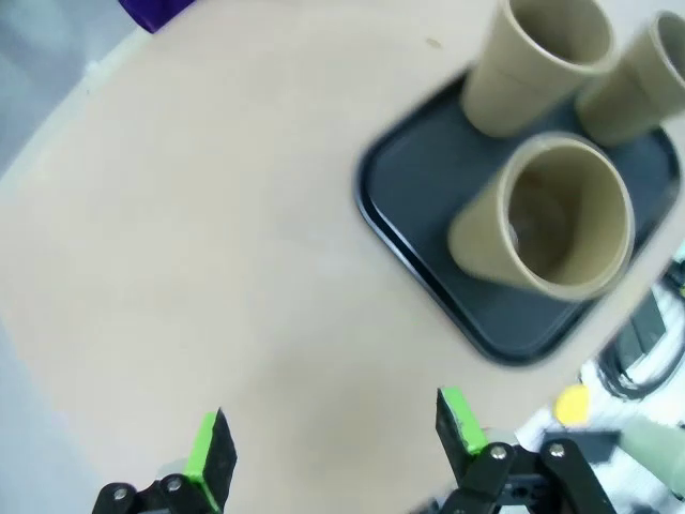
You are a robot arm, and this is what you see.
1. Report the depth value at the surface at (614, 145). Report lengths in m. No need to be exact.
0.32 m
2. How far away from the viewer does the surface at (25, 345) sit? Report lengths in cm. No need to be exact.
37 cm
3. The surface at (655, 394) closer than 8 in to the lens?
no
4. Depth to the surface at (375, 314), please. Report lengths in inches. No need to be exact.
14 in
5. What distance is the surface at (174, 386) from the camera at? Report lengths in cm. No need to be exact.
35 cm
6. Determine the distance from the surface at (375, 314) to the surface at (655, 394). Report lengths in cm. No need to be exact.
54 cm
